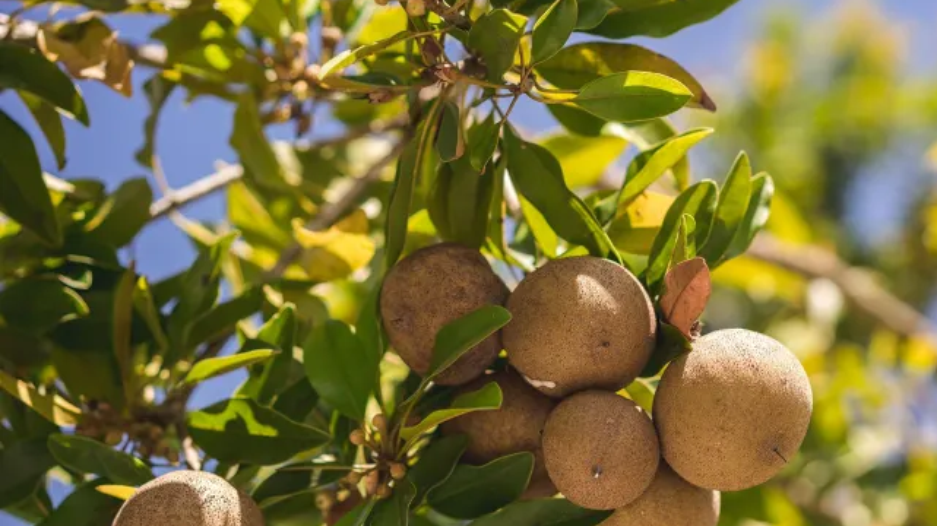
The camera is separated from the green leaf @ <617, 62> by 71.9 cm.
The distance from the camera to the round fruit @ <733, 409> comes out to 62.0 cm.
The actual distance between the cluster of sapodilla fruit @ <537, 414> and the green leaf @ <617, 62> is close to 16.2 cm.
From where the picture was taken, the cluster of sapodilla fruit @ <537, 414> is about 66.8 cm away.
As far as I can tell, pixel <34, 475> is 70.3 cm from the camera.
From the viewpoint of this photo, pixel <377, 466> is 67.8 cm away.
